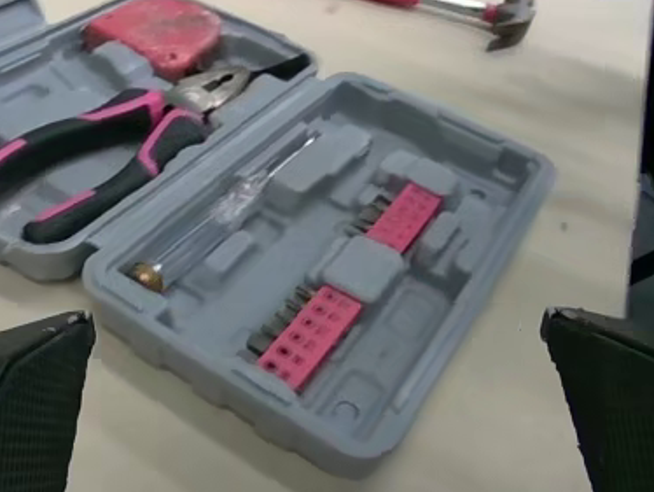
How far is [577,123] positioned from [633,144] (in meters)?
0.032

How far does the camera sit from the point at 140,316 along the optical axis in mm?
218

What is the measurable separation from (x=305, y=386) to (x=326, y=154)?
0.124 m

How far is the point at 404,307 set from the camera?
257 mm

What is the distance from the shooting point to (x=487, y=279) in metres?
0.264

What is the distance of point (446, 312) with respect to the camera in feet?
0.852

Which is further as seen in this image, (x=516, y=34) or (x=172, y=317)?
(x=516, y=34)

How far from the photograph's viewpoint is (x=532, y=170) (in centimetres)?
32.9

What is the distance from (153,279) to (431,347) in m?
0.097

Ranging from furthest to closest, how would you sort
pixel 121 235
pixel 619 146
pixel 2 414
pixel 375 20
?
pixel 375 20 > pixel 619 146 > pixel 121 235 > pixel 2 414

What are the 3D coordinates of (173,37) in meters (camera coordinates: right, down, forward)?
(-0.079, -0.107, 0.355)

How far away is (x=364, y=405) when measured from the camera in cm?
22.0

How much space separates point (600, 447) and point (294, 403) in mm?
123

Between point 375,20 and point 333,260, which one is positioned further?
point 375,20

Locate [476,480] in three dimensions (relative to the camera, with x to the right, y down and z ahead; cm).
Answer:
(4.7, 7.5, 22.0)

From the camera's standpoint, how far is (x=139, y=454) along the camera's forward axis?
0.204 m

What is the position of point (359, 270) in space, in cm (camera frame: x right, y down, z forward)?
(1.1, 0.9, 25.2)

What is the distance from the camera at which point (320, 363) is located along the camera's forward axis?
0.225 m

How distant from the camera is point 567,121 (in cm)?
40.6

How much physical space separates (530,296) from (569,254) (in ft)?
0.128

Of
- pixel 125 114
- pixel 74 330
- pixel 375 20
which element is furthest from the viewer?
pixel 375 20

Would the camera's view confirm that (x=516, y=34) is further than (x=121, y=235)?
Yes

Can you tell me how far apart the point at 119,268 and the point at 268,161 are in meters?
0.091
